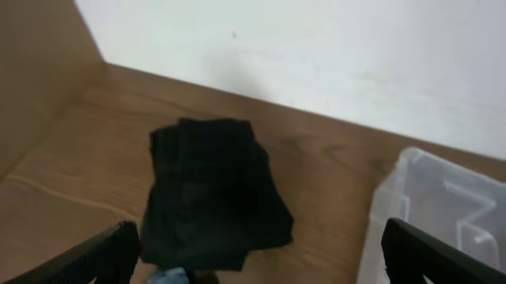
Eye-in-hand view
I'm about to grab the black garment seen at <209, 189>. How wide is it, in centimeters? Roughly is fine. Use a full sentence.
To fit around the black garment seen at <209, 189>, the fingers should spread 23 centimeters.
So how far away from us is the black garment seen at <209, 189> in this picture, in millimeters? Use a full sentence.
Along the camera's viewing axis, the black garment seen at <209, 189> is 449 millimeters out.
